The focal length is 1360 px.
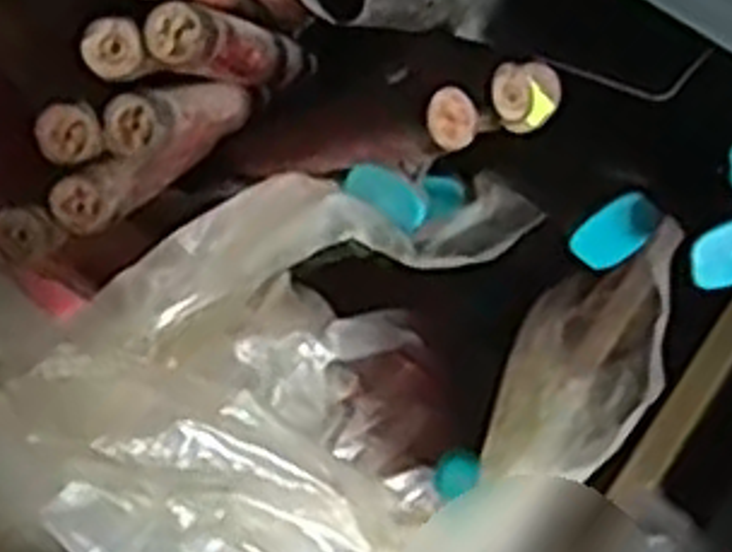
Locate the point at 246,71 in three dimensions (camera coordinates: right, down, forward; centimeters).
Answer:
(-5.0, -8.5, 56.1)

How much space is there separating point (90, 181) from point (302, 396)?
4.59 inches

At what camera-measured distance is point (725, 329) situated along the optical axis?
636mm

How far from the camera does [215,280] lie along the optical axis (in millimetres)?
522

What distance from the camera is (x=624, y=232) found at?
58.6 centimetres

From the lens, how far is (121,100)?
0.51m

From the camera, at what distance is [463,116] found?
523 millimetres

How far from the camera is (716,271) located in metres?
0.56

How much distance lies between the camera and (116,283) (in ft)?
1.64

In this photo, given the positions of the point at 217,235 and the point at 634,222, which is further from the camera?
the point at 634,222

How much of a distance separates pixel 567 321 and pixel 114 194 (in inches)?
8.75

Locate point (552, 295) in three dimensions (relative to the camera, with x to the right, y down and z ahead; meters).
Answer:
(0.086, 0.009, 0.637)

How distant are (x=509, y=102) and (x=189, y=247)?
0.462 feet

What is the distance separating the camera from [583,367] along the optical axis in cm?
61.4

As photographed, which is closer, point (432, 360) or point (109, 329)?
point (109, 329)

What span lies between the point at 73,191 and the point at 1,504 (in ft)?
0.83

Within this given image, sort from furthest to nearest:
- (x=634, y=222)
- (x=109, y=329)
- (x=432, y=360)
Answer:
1. (x=432, y=360)
2. (x=634, y=222)
3. (x=109, y=329)

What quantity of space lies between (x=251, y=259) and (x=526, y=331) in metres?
0.15

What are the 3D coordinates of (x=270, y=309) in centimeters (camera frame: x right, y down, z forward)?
(-4.0, 1.4, 56.8)

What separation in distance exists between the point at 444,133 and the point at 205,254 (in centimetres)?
10.2

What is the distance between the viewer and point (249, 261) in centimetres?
52.7

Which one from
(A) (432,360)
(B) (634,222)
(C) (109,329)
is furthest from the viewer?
(A) (432,360)
